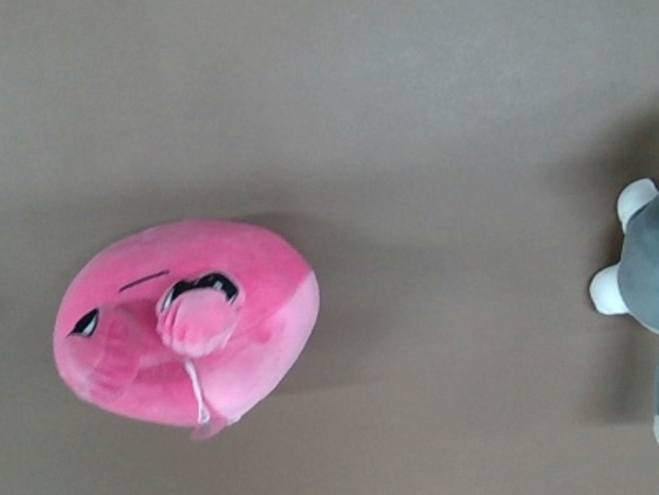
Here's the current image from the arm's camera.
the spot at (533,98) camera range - 19.8 inches
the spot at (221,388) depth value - 16.1 inches
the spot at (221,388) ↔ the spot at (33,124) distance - 10.6 inches
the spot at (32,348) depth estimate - 21.7 inches
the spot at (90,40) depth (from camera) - 19.8 inches
